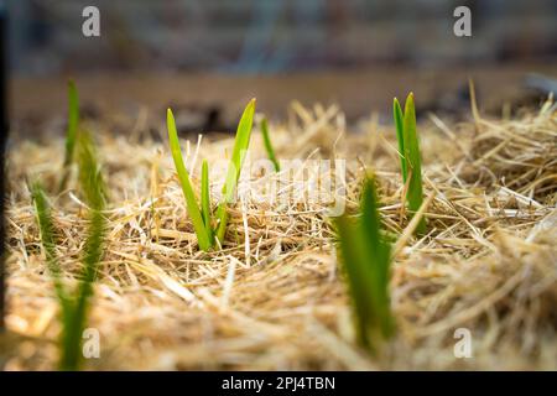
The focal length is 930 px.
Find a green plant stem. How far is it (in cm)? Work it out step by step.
Location: (235, 167)
Edges: (218, 239), (251, 99)
Size in the image = √((251 - 218)² + (239 - 99)²) = 144 px
Actual size ≈ 8.4 cm
Distance from the camera = focal length × actual size / size in the image = 930 × 8.4 / 144 = 54.2 cm
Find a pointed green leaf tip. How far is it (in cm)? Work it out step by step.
Location: (367, 270)
Edges: (365, 181), (374, 350)
Size in the image = √((374 - 365)² + (350 - 181)²) = 169 px
Actual size ≈ 7.3 cm
Distance from the camera = focal length × actual size / size in the image = 930 × 7.3 / 169 = 40.2 cm
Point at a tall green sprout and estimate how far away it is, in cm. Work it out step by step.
Location: (88, 259)
Edges: (68, 368), (83, 133)
Size in the image = √((83 - 68)² + (368 - 133)²) = 235 px
Actual size ≈ 10.4 cm
Distance from the camera = focal length × actual size / size in the image = 930 × 10.4 / 235 = 41.2 cm
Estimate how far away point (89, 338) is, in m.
0.432
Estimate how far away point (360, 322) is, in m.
0.403
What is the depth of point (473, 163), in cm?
68.1
